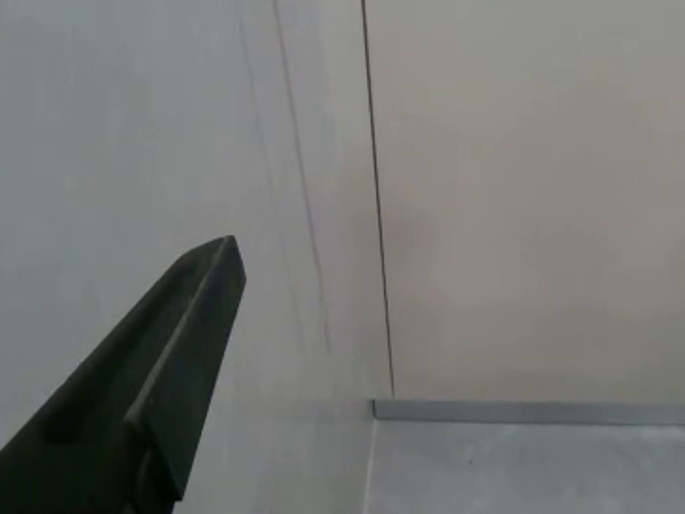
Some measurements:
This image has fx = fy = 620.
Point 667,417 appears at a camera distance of 78.6 cm.
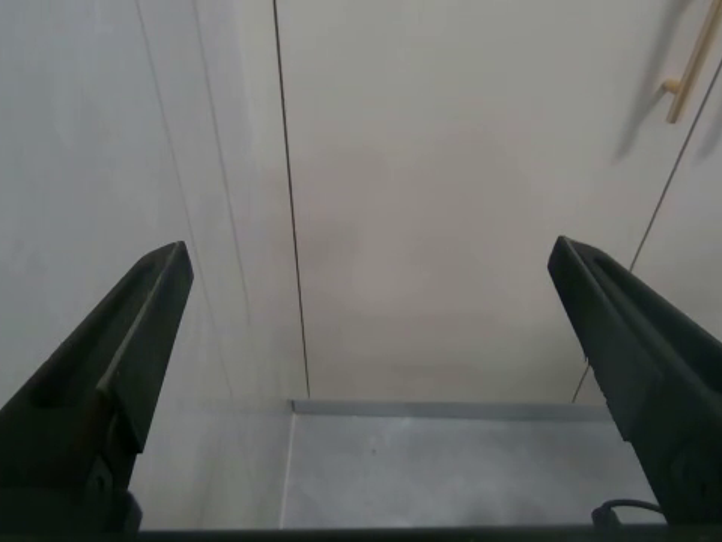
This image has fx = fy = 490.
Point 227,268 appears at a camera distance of 37.1 cm.
